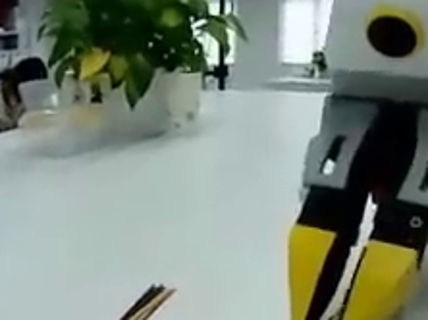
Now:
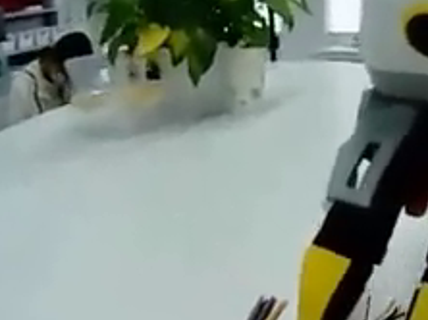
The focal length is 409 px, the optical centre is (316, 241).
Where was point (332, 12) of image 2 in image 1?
[286, 42]
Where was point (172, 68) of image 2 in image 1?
[111, 91]
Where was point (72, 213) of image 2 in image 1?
[9, 220]
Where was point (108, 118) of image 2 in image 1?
[56, 138]
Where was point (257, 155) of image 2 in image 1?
[182, 171]
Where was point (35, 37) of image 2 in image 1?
out of view
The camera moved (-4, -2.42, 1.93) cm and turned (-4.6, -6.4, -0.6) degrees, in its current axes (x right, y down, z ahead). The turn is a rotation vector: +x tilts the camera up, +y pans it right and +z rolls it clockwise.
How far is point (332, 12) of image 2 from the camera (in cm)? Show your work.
Match in image 1: (286, 42)
Lens distortion: too large to triangulate
Estimated depth: about 452.3 cm
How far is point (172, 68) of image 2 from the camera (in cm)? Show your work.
Match in image 1: (111, 91)
Lens distortion: too large to triangulate
Estimated depth: about 58.3 cm
